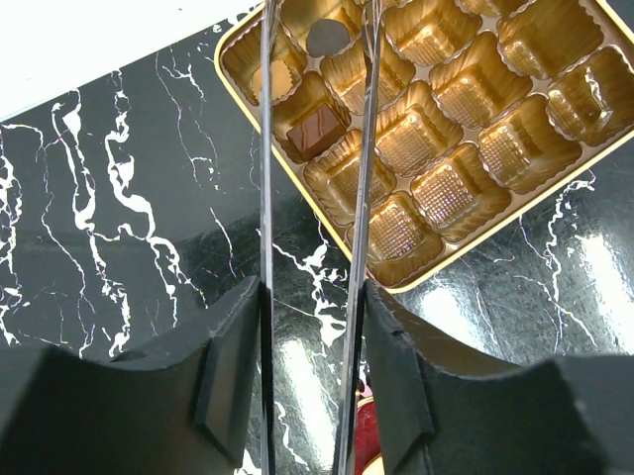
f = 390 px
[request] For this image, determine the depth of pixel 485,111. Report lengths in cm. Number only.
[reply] 24
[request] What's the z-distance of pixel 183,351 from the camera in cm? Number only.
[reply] 8
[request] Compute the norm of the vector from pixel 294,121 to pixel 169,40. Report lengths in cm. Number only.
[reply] 13
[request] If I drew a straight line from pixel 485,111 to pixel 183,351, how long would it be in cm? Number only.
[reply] 24
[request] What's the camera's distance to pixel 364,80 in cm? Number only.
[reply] 25
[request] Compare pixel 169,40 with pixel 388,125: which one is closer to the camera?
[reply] pixel 388,125
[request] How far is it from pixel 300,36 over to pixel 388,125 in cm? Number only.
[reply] 8
